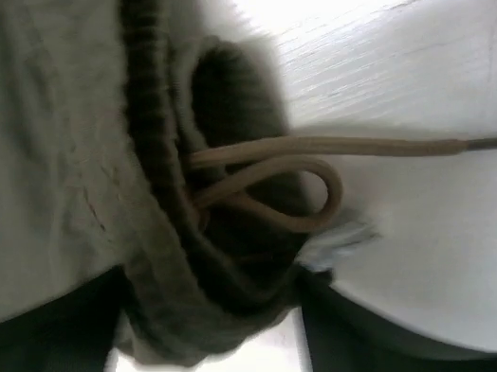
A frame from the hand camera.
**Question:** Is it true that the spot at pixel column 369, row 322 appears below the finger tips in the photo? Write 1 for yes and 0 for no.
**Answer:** 1.

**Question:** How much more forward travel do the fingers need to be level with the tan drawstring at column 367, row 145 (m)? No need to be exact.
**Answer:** Still 0.02 meters.

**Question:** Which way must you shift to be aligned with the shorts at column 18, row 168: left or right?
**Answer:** Left.

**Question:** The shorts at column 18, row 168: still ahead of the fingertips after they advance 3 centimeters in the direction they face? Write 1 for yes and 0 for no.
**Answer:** 1

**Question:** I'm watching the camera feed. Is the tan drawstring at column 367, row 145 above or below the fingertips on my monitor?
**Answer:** In the image, the tan drawstring at column 367, row 145 is above the fingertips.

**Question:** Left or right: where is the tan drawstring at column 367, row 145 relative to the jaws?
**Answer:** Right.

